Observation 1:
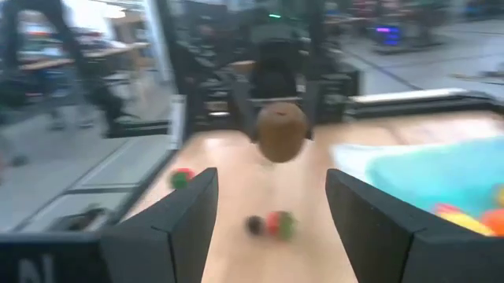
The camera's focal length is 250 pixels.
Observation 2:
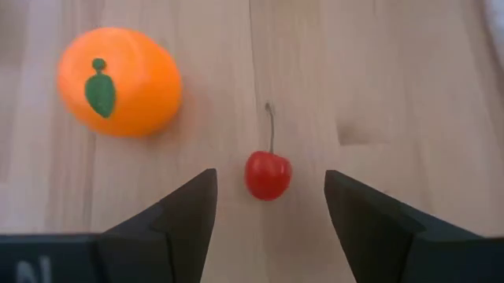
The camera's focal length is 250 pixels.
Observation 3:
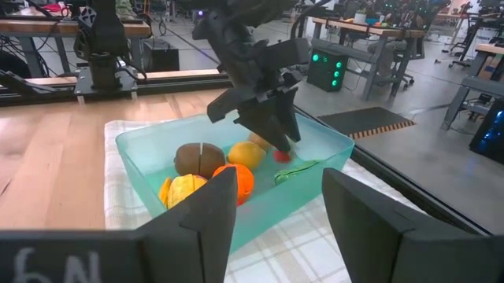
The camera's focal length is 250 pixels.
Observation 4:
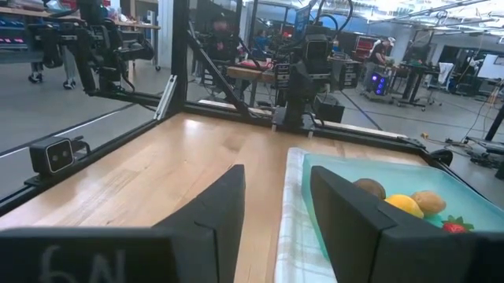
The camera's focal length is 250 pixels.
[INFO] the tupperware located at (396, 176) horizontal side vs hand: right
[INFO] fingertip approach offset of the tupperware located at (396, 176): 30cm
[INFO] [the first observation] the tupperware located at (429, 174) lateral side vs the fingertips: right
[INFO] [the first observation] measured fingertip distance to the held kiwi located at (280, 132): 14cm
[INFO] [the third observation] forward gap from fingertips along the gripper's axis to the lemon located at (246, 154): 23cm
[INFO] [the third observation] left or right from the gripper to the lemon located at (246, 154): left
